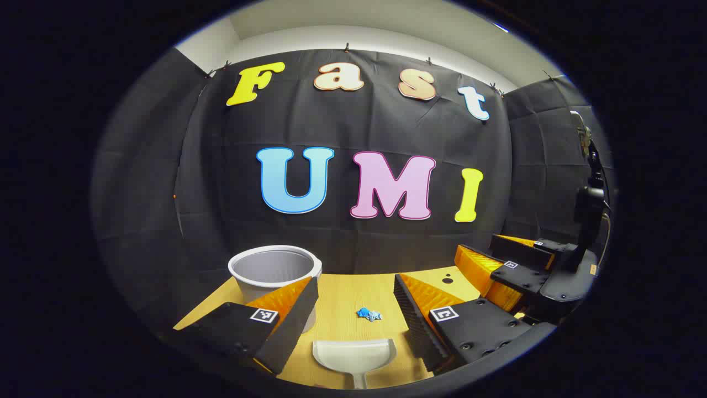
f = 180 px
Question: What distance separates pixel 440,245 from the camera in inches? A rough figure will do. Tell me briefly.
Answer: The distance between the lens and pixel 440,245 is 26 inches.

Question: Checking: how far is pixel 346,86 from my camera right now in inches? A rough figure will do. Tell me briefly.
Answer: In this image, the depth of pixel 346,86 is roughly 21 inches.

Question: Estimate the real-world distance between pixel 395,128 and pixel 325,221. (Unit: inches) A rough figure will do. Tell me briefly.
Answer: The straight-line distance between pixel 395,128 and pixel 325,221 is 18 inches.

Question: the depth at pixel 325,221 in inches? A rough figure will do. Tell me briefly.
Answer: Pixel 325,221 appears at a camera distance of 24 inches.

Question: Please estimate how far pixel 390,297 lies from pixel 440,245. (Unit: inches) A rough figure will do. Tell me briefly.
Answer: A string stretched from pixel 390,297 to pixel 440,245 would measure 13 inches.

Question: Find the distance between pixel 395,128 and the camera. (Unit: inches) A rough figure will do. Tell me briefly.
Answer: The depth of pixel 395,128 is 23 inches.

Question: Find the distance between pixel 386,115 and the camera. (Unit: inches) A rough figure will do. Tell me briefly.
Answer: The distance from the camera to pixel 386,115 is 22 inches.

